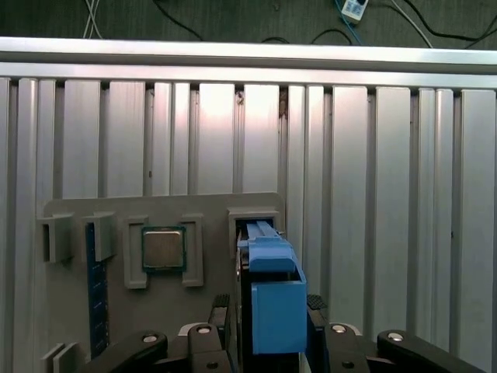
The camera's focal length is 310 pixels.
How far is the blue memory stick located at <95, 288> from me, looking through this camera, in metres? 0.244 metres.
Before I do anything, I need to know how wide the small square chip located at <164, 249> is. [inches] 1.4 inches.
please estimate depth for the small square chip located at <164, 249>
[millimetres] 251 millimetres.
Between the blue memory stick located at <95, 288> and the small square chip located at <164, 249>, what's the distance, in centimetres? 6.2 centimetres.
